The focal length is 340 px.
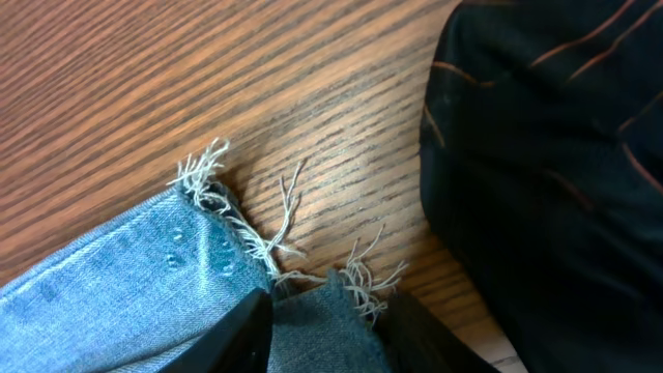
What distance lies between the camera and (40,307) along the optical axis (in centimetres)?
12.1

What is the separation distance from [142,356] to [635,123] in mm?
157

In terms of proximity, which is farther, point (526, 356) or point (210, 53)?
point (210, 53)

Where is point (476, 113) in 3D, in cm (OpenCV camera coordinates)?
(3.4, -1.7, 7.8)

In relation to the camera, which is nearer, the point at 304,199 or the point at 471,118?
the point at 471,118

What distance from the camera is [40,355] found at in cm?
12.8

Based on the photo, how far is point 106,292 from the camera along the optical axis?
11.5 cm

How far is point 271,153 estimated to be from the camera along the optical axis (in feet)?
0.34

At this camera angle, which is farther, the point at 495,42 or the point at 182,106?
the point at 182,106

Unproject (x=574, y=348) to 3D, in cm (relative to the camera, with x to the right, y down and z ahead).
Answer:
(5.6, 3.7, 7.6)

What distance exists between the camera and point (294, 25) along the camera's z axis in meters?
0.10

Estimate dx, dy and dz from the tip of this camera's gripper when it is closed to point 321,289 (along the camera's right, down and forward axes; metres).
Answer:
(-0.002, -0.004, 0.003)

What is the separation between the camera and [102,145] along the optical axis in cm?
11.9

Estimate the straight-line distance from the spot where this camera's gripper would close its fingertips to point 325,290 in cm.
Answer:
0.5

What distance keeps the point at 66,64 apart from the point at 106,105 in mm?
22

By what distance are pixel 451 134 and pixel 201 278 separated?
0.282 feet

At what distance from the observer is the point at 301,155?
0.10 metres

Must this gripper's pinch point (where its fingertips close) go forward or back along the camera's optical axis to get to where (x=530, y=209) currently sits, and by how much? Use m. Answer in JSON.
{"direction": "back", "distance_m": 0.017}

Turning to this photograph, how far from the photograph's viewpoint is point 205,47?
10.6 centimetres

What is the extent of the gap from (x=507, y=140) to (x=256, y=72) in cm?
7.3

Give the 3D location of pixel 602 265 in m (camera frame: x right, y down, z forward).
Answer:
(0.062, 0.018, 0.075)

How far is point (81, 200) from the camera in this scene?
0.403ft

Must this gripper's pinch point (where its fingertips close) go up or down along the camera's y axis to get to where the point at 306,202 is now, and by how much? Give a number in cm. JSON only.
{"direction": "up", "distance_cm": 3.0}

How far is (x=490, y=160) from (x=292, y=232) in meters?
0.06

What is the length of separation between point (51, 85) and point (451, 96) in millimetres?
139
